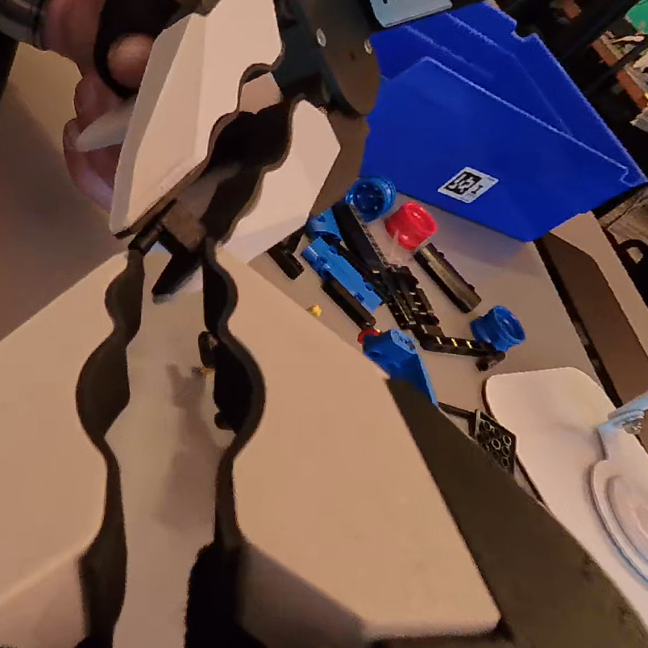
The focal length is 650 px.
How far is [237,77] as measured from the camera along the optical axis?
17.4 cm

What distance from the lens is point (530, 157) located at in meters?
0.537

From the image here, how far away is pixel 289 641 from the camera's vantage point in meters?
0.073

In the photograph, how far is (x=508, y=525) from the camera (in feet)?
0.264

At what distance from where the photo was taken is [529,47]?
707mm

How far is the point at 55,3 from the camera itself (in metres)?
0.270

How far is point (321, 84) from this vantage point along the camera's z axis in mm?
220

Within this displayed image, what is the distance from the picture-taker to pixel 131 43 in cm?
18.4
